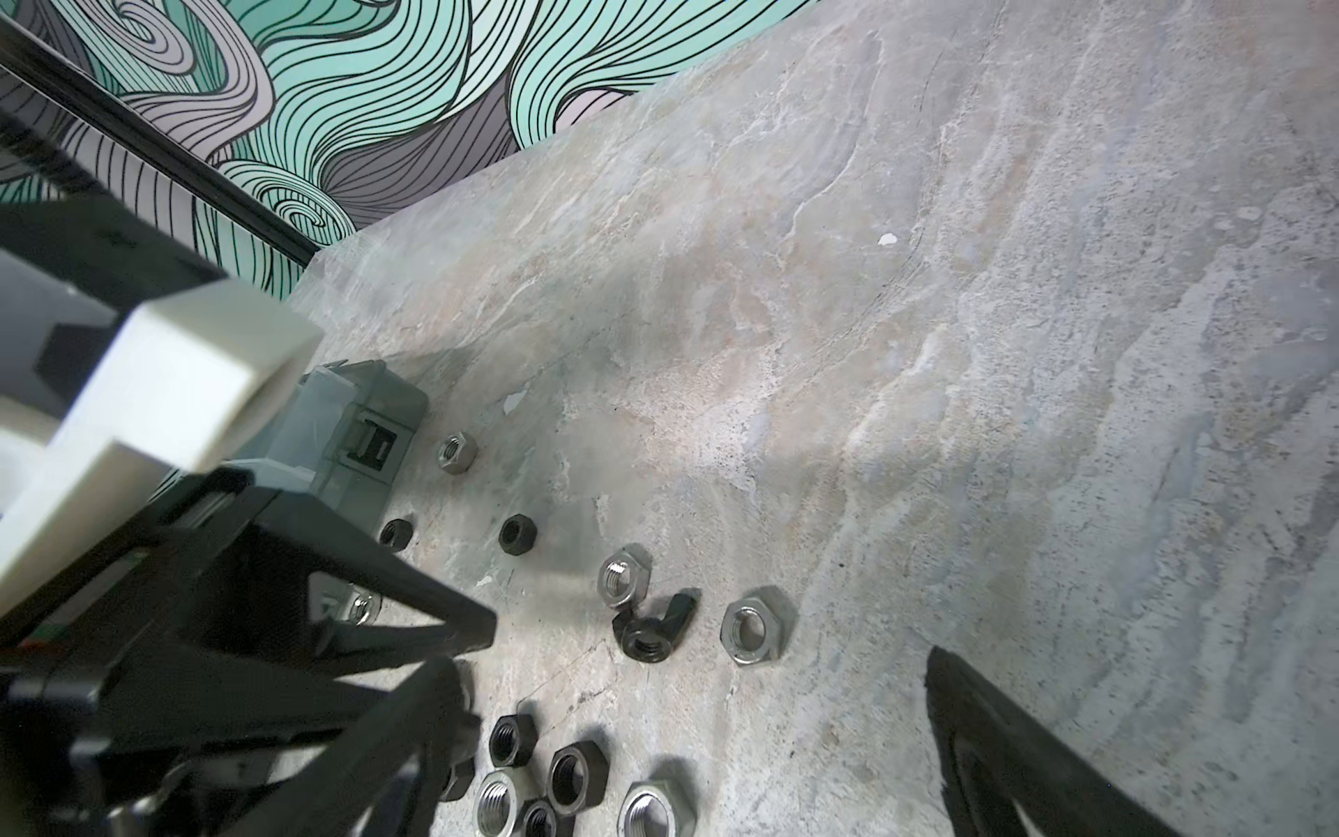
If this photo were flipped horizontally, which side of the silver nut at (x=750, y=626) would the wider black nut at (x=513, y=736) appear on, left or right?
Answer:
right
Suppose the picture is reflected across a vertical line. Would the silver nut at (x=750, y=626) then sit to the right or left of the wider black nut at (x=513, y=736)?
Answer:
left
